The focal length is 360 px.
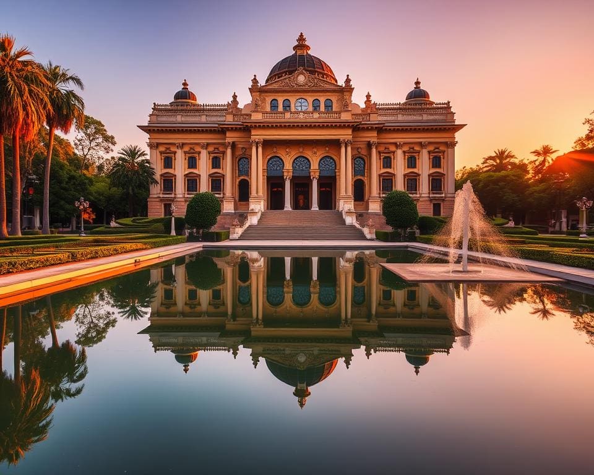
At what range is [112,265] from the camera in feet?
45.2

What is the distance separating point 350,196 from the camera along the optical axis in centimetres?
3716

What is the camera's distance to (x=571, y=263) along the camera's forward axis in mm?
13180

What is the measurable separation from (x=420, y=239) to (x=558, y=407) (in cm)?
2370

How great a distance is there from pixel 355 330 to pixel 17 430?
468cm

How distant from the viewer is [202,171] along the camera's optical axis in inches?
1663

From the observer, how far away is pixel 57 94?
87.6 ft

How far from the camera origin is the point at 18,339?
5676 millimetres

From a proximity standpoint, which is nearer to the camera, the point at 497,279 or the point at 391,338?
the point at 391,338

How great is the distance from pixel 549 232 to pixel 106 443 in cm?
4802

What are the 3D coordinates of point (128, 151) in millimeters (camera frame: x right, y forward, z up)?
(-19693, 41719, 10009)

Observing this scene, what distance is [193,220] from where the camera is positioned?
92.3 feet

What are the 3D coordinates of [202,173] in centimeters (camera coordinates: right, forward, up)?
(-1124, 4228, 758)

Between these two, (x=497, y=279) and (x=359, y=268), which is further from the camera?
(x=359, y=268)

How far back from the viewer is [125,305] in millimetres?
8250

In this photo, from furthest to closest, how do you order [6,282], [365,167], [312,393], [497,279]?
[365,167]
[497,279]
[6,282]
[312,393]

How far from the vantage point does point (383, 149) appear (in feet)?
137

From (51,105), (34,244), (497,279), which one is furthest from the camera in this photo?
(51,105)

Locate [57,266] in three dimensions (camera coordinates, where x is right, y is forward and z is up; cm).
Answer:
(-846, 1264, -104)

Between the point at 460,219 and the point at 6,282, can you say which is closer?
the point at 6,282

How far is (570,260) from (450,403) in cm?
1267

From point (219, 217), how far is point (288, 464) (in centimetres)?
3653

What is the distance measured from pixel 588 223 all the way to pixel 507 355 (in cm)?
5418
